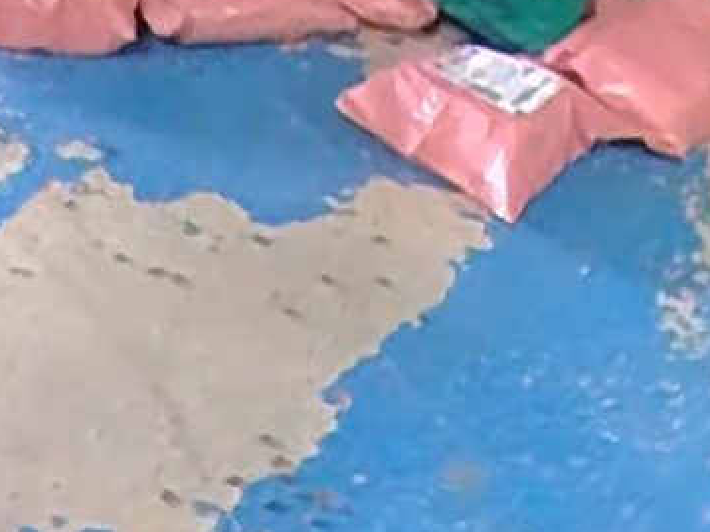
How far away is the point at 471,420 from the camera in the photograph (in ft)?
3.61

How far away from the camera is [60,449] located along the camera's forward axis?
1.05m

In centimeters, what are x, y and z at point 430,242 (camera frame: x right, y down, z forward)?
(6.8, -2.2, 126.5)

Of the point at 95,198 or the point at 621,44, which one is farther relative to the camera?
the point at 621,44

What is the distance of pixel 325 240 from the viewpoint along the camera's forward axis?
1.28 m

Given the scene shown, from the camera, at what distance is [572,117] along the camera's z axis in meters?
1.41

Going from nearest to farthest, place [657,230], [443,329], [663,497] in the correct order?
[663,497]
[443,329]
[657,230]

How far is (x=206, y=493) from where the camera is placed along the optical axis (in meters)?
1.02

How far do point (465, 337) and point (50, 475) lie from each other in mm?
357

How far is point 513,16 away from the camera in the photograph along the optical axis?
4.988 feet

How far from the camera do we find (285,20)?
1.57 meters

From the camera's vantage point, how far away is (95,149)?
1.38 m

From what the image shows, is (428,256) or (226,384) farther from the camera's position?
(428,256)

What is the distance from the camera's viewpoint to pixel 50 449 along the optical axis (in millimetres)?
1053

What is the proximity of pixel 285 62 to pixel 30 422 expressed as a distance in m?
0.57

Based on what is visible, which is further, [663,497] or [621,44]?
[621,44]

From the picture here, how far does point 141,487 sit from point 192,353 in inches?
5.82

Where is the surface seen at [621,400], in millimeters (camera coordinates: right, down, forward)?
(209, 105, 1100)

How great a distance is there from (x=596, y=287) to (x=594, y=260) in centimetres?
3.3

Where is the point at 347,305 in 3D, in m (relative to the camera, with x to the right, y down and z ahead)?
(-0.007, 0.034, 1.211)

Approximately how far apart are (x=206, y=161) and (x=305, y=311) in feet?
0.81

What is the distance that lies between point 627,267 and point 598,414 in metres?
0.19

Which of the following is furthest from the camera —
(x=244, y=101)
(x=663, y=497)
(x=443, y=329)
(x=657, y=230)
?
(x=244, y=101)
